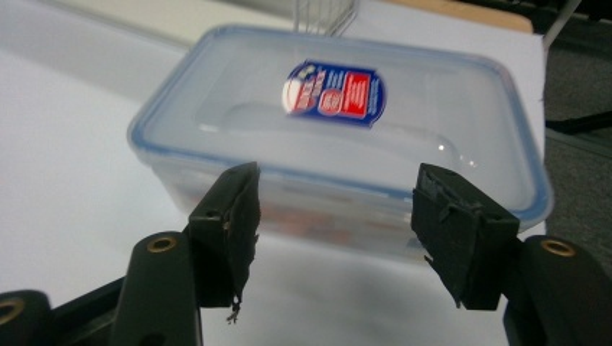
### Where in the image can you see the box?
(339, 108)

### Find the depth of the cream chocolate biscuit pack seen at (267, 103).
The camera can't see the cream chocolate biscuit pack from here.

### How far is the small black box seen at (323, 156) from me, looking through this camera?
This image doesn't seem to have a small black box in it.

